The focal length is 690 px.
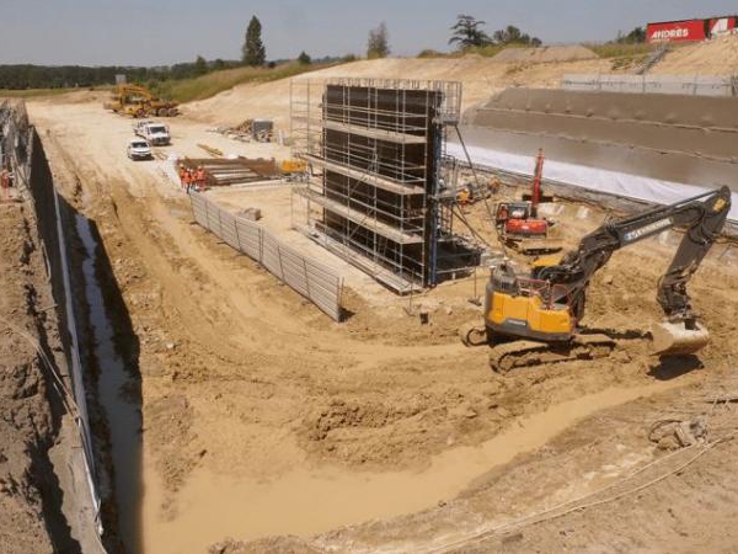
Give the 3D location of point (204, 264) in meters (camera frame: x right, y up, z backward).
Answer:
(-5.18, 0.41, -21.54)

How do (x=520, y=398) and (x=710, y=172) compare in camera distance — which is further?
(x=710, y=172)

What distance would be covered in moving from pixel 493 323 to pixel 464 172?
62.7 feet

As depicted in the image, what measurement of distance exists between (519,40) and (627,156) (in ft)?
182

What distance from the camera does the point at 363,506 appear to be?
11.1 metres

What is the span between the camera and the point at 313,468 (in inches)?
465

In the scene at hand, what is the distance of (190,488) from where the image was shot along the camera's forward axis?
11296 millimetres

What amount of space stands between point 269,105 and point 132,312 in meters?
44.0

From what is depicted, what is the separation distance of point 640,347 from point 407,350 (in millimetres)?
5175

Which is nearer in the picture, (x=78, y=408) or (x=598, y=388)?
(x=78, y=408)

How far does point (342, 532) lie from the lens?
9.94 metres

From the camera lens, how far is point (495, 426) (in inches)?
513

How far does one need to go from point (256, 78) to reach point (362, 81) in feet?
183

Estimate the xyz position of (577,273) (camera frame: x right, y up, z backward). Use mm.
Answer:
(4336, 64, -14492)

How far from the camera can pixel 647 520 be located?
9.81 metres

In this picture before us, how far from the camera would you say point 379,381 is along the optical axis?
14406 millimetres

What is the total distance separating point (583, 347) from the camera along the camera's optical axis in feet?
50.1

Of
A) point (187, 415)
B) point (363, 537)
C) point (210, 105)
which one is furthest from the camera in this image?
point (210, 105)

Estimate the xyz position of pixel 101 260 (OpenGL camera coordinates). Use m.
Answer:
(-8.86, 0.55, -22.51)

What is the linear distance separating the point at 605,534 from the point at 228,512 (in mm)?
5616

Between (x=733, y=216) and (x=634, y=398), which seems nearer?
(x=634, y=398)

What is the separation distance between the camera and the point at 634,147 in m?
28.0

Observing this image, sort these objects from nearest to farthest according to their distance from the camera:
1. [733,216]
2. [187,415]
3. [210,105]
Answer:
1. [187,415]
2. [733,216]
3. [210,105]
